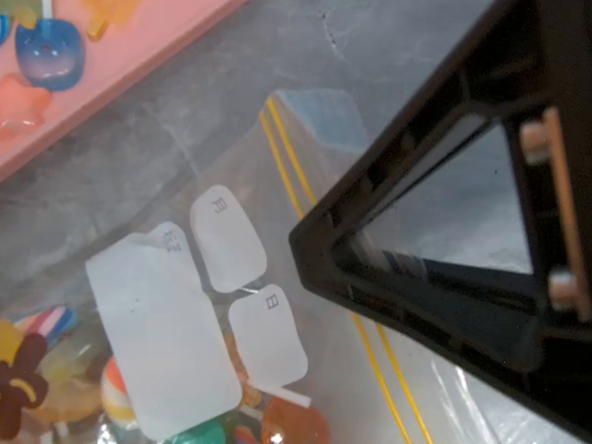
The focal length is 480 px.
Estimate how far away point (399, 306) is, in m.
0.10
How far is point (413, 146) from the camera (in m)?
0.09
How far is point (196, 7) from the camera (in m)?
0.17
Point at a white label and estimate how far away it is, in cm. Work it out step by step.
Pixel: (271, 352)
Edge pixels: (252, 294), (282, 385)
Apparent size = √((282 − 252)² + (385 − 294)²) = 96 px
Physical size ≈ 2.7 cm
Distance = focal length × physical size ÷ apparent size = 480 × 2.7 ÷ 96 = 13.5 cm
